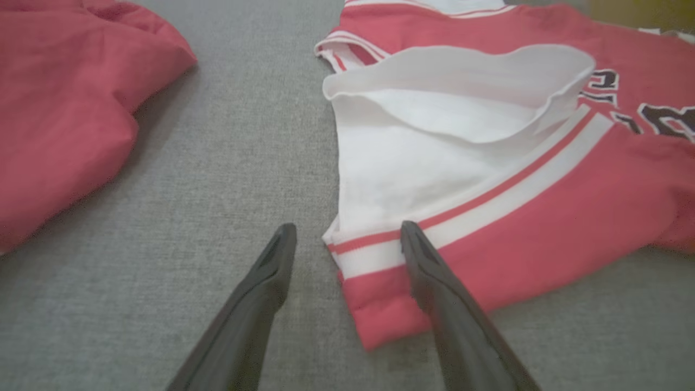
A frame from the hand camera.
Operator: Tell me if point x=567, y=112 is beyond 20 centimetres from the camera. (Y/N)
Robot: N
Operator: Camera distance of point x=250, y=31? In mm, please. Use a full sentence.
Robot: The z-distance from the camera to point x=250, y=31 is 199 millimetres.
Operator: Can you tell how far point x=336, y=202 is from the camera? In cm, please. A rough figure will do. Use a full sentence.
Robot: Point x=336, y=202 is at a depth of 12 centimetres.
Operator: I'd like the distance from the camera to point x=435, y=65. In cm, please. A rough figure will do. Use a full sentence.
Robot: From where the picture was taken, point x=435, y=65 is about 13 centimetres away.
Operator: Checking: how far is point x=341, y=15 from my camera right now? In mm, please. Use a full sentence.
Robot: From the viewpoint of this photo, point x=341, y=15 is 208 millimetres away.
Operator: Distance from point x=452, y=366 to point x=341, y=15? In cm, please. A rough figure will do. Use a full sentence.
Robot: Taking depth into account, point x=341, y=15 and point x=452, y=366 are 24 centimetres apart.
